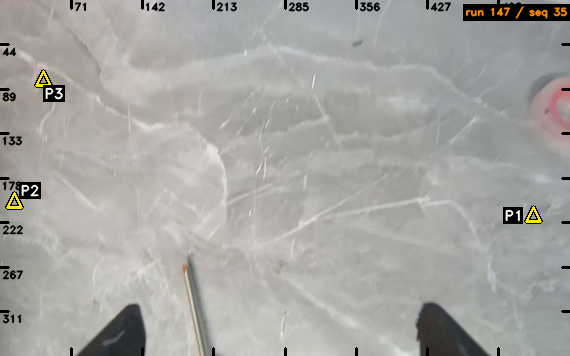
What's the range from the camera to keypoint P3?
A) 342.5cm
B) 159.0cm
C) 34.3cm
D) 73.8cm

C

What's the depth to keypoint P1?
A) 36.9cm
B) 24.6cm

B

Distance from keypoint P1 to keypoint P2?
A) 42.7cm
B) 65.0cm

A

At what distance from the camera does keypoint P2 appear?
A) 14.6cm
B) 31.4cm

B

